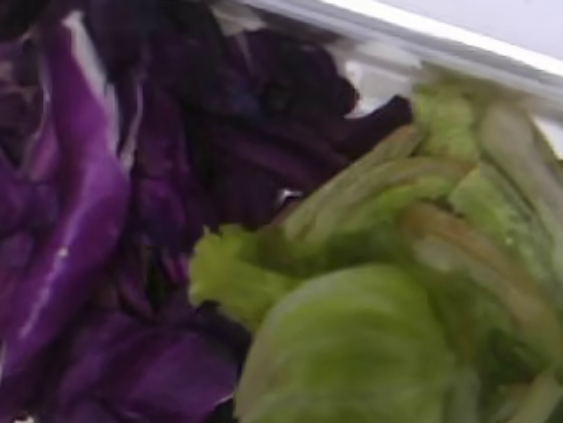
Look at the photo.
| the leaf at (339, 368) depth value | 109 millimeters. |
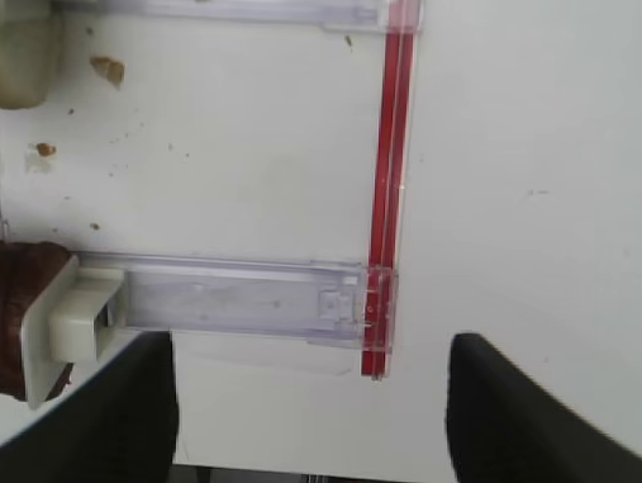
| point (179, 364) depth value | 279 millimeters. |
